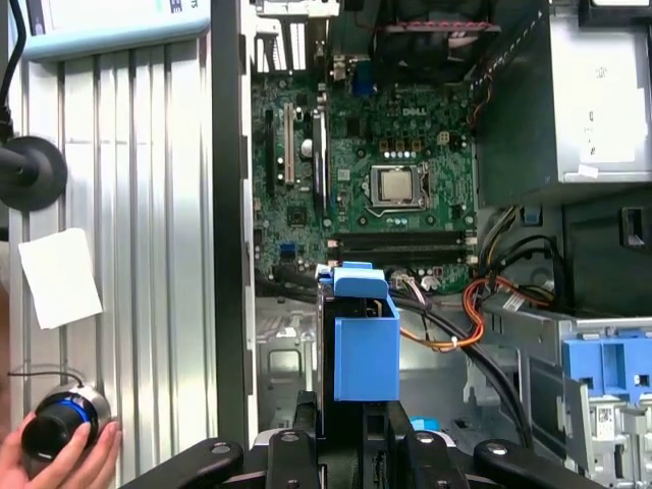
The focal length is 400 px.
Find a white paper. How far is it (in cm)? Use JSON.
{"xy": [57, 267], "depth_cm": 43.8}
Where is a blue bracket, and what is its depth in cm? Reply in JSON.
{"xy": [368, 341], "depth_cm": 12.1}
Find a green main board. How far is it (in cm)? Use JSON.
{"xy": [418, 121], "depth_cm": 44.5}
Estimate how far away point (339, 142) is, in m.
0.442
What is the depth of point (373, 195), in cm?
43.6
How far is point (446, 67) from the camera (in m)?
0.372
